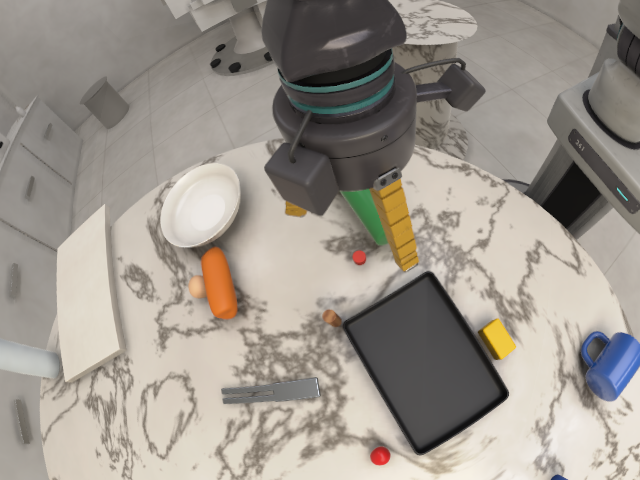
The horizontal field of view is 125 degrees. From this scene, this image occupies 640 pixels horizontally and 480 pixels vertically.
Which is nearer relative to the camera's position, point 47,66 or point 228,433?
point 228,433

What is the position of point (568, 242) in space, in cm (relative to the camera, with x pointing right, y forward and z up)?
(41.8, 37.2, -0.4)

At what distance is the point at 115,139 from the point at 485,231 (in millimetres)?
3098

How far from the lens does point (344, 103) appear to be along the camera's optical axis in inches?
5.18

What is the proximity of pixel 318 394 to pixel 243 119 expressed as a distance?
6.204 ft

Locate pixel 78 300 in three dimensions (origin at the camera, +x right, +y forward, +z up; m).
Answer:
(-0.573, 0.524, -0.144)

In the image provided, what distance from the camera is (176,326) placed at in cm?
46.8

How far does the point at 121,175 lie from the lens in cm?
199.2

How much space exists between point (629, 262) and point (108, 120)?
4298mm

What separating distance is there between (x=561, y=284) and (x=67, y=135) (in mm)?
3917

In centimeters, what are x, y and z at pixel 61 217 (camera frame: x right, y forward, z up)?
(-223.3, 184.9, 19.4)

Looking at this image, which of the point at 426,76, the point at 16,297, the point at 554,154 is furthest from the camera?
the point at 16,297

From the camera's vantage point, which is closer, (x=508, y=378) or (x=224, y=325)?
(x=508, y=378)

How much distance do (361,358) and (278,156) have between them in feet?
1.001

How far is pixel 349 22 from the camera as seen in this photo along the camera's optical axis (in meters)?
0.098

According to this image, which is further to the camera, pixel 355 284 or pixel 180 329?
pixel 180 329

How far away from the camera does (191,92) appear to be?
2.227 metres

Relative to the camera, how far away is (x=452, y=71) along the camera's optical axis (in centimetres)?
15.8

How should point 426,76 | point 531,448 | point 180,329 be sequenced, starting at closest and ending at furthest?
point 531,448, point 180,329, point 426,76

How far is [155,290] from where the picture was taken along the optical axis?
0.508m

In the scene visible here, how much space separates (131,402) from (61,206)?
2503mm

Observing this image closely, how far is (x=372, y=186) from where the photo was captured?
17.9cm

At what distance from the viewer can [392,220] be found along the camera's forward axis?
7.85 inches
